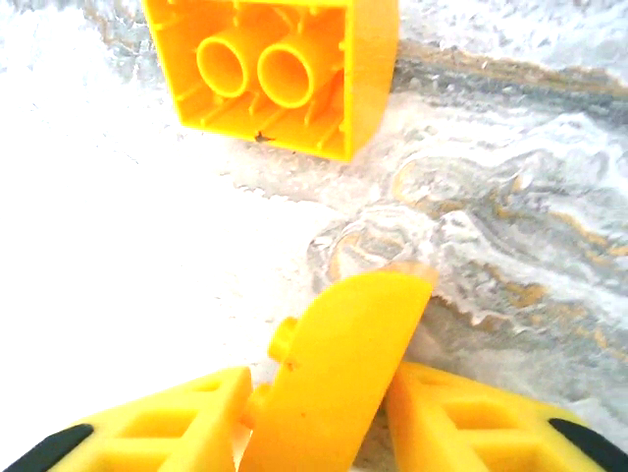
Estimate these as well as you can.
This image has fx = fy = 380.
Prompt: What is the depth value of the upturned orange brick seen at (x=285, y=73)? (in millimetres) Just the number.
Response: 81

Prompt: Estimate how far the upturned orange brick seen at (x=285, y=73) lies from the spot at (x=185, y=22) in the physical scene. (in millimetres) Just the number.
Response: 27

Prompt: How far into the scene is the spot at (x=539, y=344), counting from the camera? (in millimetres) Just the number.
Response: 84

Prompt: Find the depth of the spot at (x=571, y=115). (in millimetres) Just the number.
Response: 82

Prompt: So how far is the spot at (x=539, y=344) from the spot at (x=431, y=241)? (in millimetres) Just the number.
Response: 32

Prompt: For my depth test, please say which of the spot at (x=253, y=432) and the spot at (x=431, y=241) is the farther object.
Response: spot at (x=431, y=241)

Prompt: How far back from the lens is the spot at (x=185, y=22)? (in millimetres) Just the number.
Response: 85

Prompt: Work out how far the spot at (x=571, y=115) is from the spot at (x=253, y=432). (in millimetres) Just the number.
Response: 92

